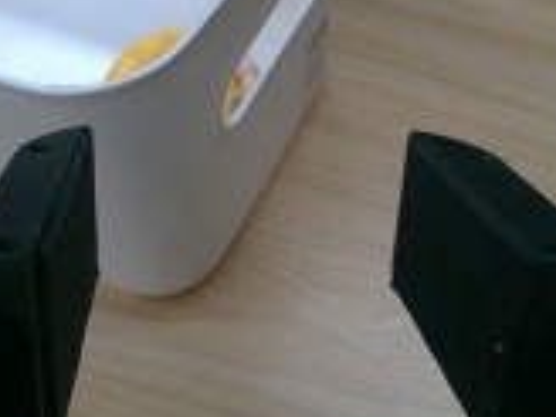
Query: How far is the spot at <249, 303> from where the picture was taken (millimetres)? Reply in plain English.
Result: The depth of the spot at <249, 303> is 318 mm.
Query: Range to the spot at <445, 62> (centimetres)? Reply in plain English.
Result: From the lens, the spot at <445, 62> is about 38.7 cm away.
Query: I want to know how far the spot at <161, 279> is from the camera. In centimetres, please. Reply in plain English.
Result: The distance between the lens and the spot at <161, 279> is 29.4 cm.
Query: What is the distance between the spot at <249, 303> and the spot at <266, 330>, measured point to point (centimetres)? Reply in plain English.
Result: Going straight from the spot at <249, 303> to the spot at <266, 330> covers 1.4 cm.
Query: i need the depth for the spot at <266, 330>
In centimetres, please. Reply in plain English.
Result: The spot at <266, 330> appears at a camera distance of 31.2 cm.
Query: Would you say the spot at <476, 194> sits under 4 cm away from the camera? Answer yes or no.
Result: No.
